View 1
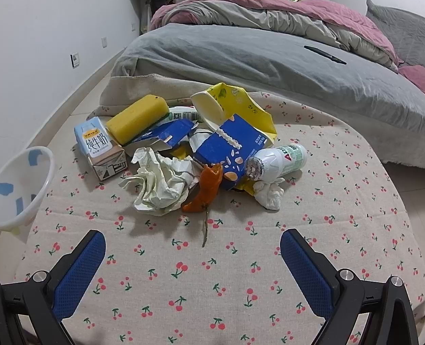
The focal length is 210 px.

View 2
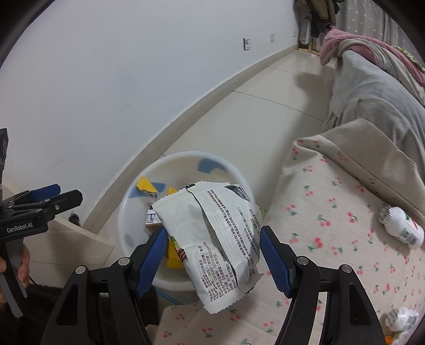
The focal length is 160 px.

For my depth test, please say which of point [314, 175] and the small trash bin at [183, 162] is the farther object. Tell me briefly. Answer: The small trash bin at [183, 162] lies farther out.
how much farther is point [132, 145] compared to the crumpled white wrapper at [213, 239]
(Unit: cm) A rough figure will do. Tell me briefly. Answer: by 44 cm
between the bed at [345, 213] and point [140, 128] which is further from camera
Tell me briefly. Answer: point [140, 128]
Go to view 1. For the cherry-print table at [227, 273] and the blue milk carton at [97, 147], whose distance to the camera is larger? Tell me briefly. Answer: Looks like the blue milk carton.
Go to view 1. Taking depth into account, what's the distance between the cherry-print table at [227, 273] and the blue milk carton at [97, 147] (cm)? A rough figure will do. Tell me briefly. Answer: ~23 cm
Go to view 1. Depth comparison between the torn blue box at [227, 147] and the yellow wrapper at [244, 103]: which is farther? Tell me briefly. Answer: Looks like the yellow wrapper.
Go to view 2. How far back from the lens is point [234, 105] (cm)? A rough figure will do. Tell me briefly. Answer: Maybe 78 cm.
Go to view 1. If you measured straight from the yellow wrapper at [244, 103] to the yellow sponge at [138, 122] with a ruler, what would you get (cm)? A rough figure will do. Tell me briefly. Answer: About 15 cm, straight-line.
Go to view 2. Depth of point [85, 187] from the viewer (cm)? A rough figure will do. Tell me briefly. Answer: Roughly 44 cm from the viewpoint.
